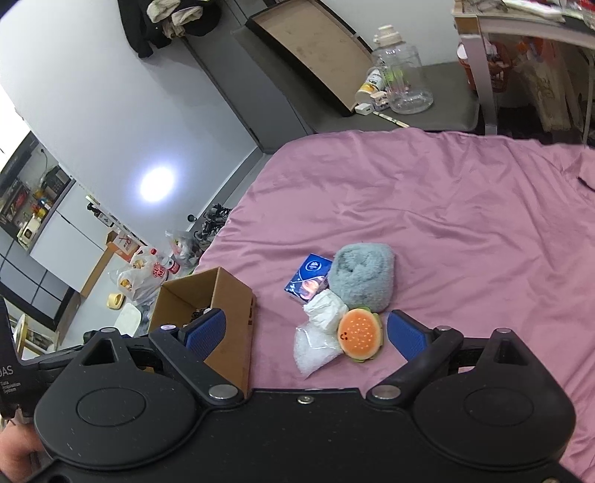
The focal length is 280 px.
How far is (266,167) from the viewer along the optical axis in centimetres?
67.6

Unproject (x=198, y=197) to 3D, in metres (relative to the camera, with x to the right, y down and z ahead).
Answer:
(-0.616, -0.277, 1.508)

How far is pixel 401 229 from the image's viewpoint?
387mm

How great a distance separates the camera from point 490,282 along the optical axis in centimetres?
27.1

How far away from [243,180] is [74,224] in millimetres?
1659

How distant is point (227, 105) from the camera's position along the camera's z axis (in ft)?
4.88

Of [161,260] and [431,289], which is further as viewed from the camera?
[161,260]

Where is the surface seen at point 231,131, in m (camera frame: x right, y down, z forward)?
(-0.453, -0.700, 1.570)

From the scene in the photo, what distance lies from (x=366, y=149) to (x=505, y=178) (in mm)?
272

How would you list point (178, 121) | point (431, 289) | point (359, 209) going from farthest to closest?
1. point (178, 121)
2. point (359, 209)
3. point (431, 289)

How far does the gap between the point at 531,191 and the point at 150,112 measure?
155.7 cm

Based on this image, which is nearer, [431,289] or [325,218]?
[431,289]

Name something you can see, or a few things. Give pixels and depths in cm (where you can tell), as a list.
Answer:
- open cardboard box [231, 297]: 38.2 cm
- white wad [325, 310]: 30.8 cm
- orange burger plush [359, 334]: 29.1 cm
- blue tissue pack [309, 277]: 39.6 cm
- fluffy grey ball [363, 277]: 30.5 cm
- clear bubble bag [314, 349]

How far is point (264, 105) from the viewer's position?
1372 millimetres

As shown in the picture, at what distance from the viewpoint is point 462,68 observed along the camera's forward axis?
2.023ft

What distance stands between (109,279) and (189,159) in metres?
1.32

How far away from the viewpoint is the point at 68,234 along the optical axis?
5.813 feet

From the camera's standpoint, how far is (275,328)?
0.40 meters
